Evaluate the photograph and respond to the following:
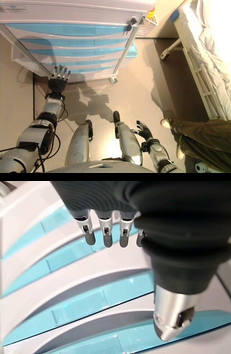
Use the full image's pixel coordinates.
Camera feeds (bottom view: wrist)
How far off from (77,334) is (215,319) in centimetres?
17.7

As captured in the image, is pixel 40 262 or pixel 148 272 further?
pixel 40 262

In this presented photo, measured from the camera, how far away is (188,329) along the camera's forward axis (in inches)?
5.01

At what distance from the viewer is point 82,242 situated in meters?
0.206

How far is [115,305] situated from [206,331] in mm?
108

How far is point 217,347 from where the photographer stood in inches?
4.69

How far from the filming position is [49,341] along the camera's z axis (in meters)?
0.177

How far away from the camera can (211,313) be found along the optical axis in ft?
0.412

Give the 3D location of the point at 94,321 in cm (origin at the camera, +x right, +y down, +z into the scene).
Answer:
(-2.8, 6.6, 16.2)

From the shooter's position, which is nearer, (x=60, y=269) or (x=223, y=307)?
(x=223, y=307)

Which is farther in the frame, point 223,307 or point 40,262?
point 40,262

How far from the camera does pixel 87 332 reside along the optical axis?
0.529ft

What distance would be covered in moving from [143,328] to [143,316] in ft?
0.044

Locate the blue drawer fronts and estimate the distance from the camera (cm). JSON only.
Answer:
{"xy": [79, 305], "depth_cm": 17.4}

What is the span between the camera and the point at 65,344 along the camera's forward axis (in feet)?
0.549

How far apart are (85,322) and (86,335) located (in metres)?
0.017

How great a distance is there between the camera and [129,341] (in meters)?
0.139

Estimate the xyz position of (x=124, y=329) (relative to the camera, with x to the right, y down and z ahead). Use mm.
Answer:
(14, 68, 143)
